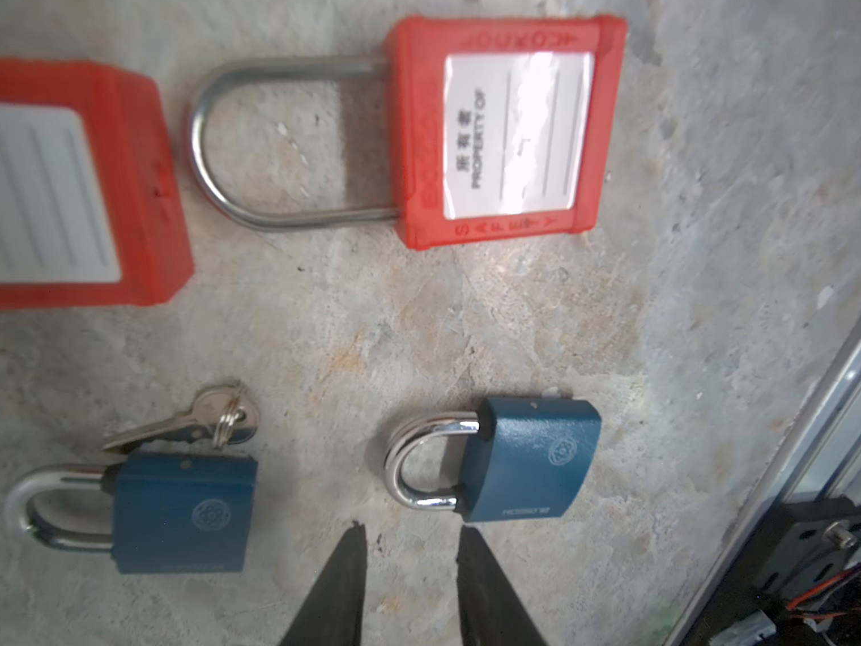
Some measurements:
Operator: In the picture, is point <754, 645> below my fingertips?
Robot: Yes
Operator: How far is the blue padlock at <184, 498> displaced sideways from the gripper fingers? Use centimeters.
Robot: Left 6.1 cm
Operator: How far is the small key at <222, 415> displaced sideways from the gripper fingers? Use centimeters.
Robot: Left 5.3 cm
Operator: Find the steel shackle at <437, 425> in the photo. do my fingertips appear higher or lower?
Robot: Lower
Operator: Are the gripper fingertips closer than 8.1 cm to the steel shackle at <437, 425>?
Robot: Yes
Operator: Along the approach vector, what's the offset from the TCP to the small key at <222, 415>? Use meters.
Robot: About 0.026 m
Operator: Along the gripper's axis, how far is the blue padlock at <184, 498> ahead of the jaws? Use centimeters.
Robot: About 1.2 cm
